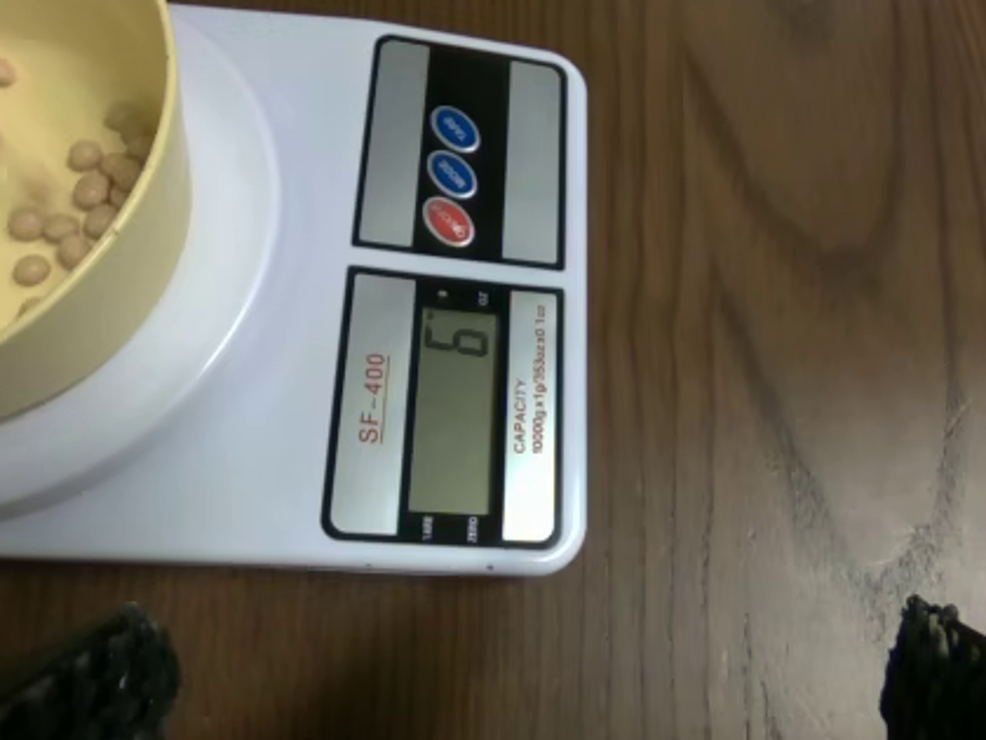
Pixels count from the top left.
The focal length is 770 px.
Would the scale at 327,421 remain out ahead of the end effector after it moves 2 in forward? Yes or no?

yes

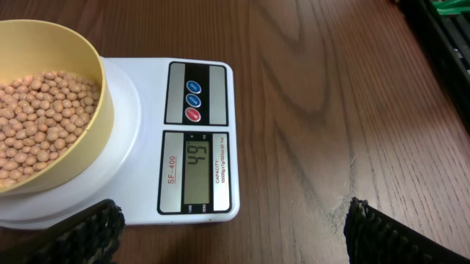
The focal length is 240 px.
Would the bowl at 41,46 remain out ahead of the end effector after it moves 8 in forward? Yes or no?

no

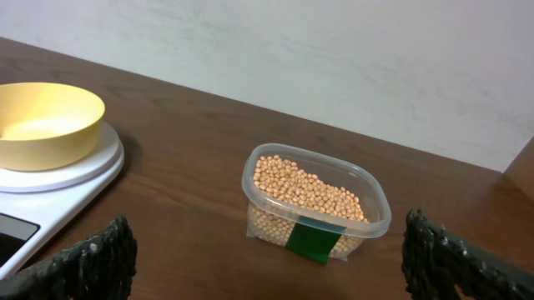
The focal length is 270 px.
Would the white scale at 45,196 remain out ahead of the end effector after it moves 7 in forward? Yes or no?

no

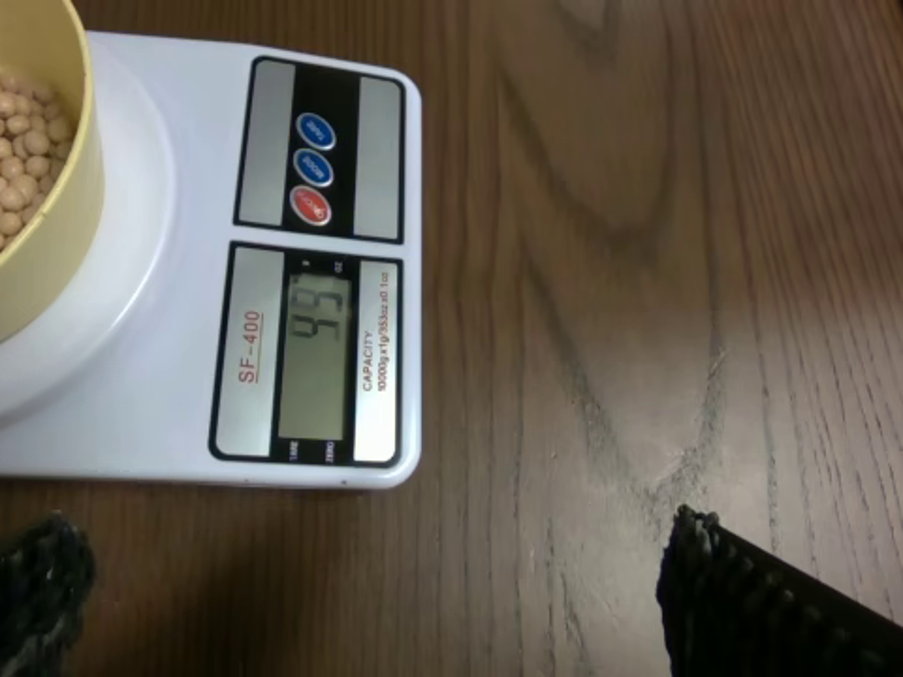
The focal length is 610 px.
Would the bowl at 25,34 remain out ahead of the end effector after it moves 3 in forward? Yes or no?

yes

